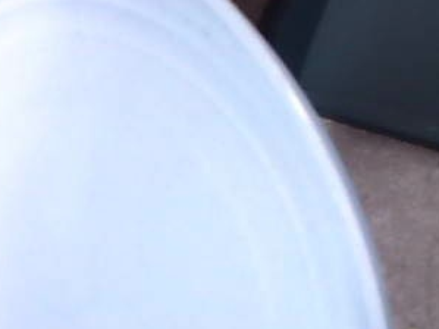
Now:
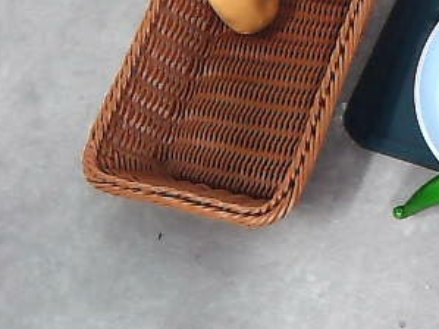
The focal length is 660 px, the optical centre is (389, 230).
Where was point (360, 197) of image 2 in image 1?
hidden
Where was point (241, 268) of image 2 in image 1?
hidden
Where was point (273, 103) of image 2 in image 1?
hidden
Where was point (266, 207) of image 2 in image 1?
hidden
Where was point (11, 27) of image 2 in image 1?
out of view
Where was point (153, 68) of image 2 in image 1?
out of view
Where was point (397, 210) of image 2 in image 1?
hidden
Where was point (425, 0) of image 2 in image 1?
out of view
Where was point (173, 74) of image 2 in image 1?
hidden
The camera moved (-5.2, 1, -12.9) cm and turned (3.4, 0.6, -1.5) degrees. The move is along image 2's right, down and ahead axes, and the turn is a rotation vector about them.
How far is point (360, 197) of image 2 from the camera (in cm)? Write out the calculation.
Same point in image 1: hidden, so can't triangulate
Estimated depth: about 50.3 cm
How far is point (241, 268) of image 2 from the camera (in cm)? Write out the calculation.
Same point in image 1: hidden, so can't triangulate
Estimated depth: about 51.6 cm
